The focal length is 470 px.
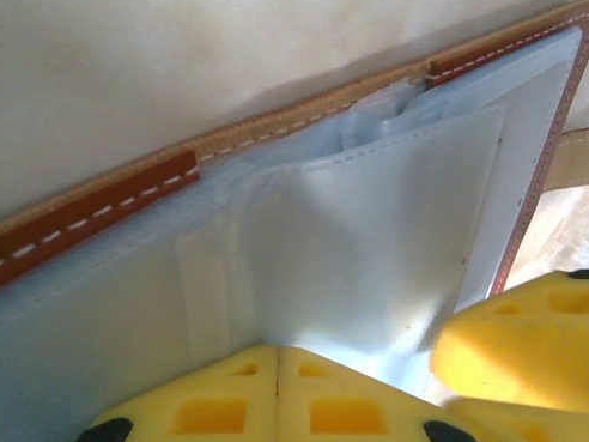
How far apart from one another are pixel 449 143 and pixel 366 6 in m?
0.039

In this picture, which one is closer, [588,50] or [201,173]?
[201,173]

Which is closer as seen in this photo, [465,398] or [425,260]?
[465,398]

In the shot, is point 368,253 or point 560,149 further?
point 560,149

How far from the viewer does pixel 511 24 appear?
94 millimetres

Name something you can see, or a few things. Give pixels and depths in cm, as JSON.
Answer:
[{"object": "grey-blue inner pocket", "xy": [377, 231], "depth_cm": 9.3}]

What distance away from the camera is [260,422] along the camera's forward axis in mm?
65

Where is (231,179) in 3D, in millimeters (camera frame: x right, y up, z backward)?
(-9, 6, -65)

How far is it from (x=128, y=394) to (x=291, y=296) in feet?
0.103

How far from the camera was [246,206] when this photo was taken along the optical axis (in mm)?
69

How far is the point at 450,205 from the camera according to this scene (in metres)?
0.108

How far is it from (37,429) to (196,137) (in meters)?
0.044

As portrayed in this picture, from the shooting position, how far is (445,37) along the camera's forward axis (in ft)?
0.269

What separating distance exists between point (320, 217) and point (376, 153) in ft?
0.048

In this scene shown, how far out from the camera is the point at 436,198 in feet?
0.336

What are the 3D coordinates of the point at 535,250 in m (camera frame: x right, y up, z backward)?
(0.095, -0.012, -0.189)

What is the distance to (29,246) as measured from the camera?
0.051 metres

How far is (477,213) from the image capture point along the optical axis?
0.120 meters
